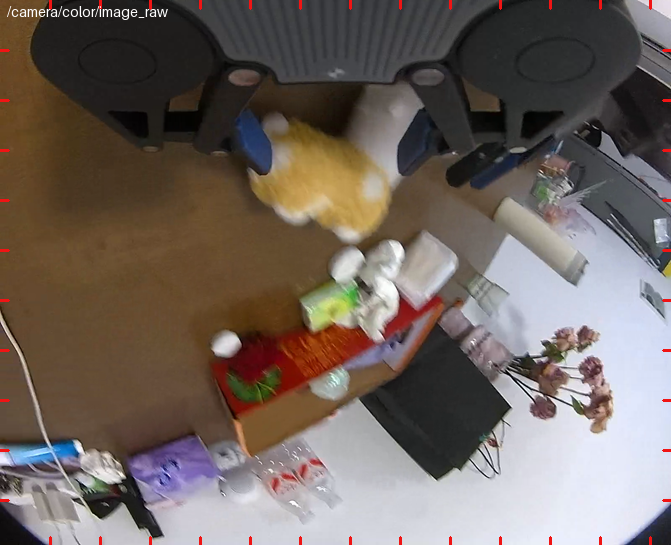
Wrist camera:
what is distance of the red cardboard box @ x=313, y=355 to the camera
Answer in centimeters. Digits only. 33.2
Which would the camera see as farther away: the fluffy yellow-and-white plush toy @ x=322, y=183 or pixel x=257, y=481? pixel x=257, y=481
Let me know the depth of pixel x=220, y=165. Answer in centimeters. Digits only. 18.3
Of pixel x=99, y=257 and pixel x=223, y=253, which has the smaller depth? pixel x=99, y=257
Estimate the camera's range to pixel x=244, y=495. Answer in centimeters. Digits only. 41.5
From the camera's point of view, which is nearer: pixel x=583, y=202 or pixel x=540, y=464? pixel x=540, y=464
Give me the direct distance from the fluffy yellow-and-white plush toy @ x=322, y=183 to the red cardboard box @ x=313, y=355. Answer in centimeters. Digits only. 22.4
